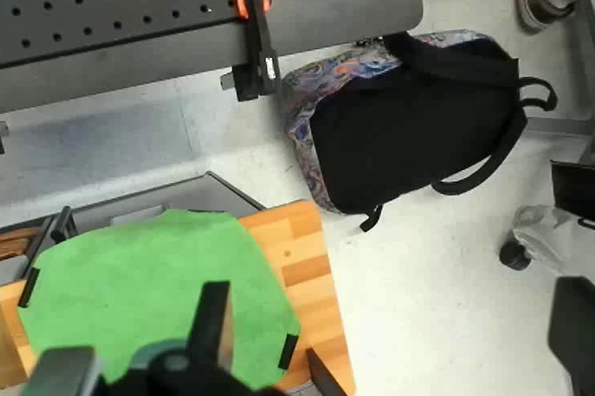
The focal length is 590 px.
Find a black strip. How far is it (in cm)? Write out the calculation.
Location: (35, 272)
Edge pixels: (21, 307), (36, 267)
Size in pixels = √((36 − 21)² + (307 − 267)²) = 43 px
Real size ≈ 4.5 cm
Distance = focal length × real size / size in pixels = 590 × 4.5 / 43 = 61.7 cm
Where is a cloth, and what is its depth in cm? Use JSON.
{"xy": [118, 288], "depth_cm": 68.4}
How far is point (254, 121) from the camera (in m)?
1.24
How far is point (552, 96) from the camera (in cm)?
106.7
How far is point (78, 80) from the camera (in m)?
0.51
